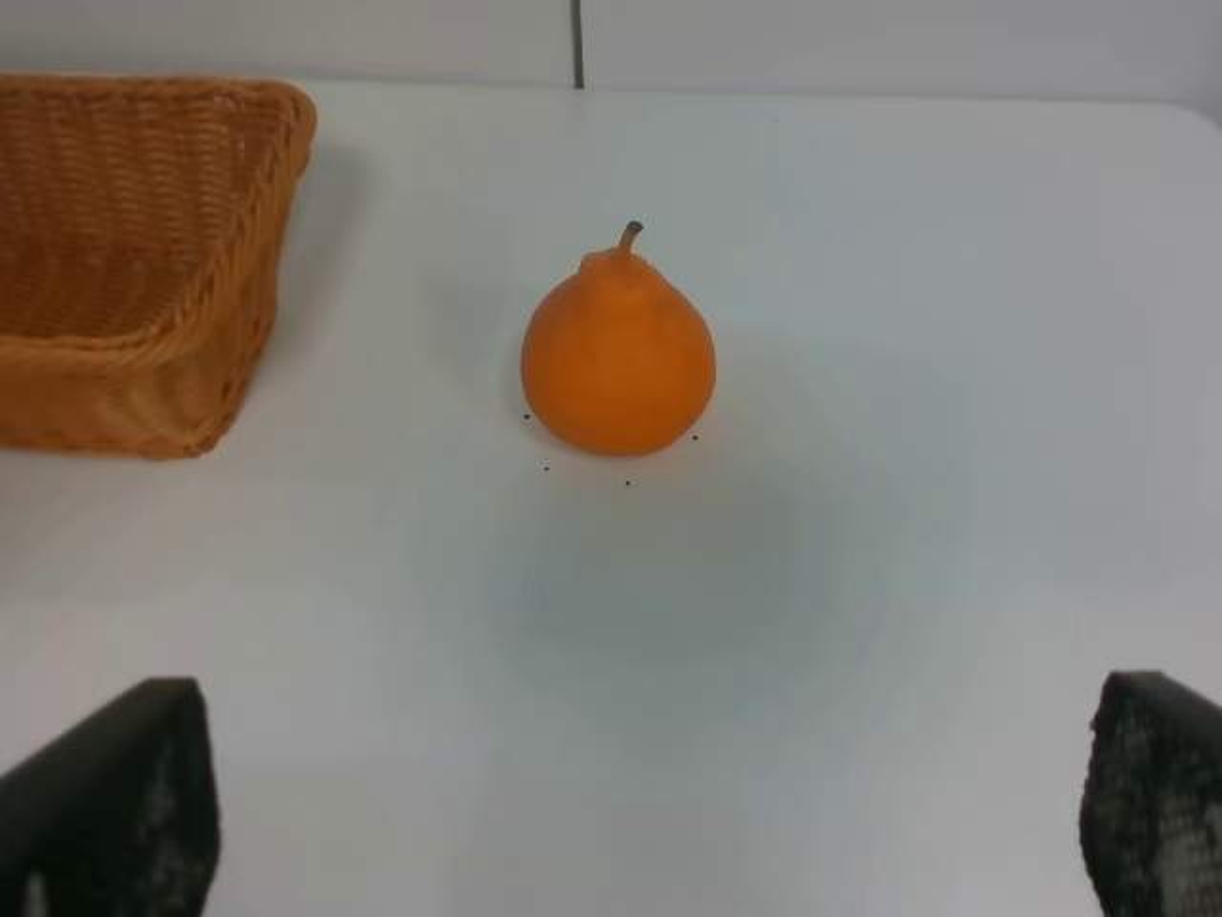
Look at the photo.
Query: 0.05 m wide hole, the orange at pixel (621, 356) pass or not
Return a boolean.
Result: false
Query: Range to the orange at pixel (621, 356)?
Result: It's roughly 46 cm from the lens.
